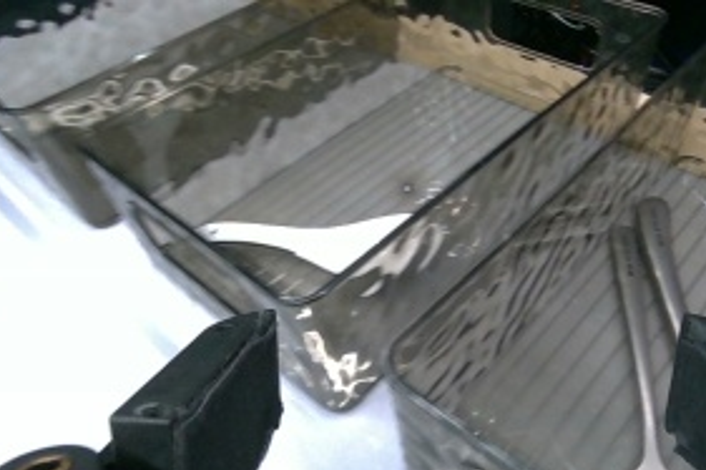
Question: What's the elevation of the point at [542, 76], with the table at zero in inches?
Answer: About 0.6 inches.

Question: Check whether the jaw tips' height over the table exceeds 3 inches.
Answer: Yep.

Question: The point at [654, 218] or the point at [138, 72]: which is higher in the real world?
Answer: The point at [138, 72].

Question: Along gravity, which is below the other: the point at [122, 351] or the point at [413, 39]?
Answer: The point at [122, 351].

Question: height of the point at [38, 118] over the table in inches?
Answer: About 2.7 inches.

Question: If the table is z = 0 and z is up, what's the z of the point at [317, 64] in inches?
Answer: About 1.5 inches.

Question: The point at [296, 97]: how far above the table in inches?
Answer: About 1.1 inches.

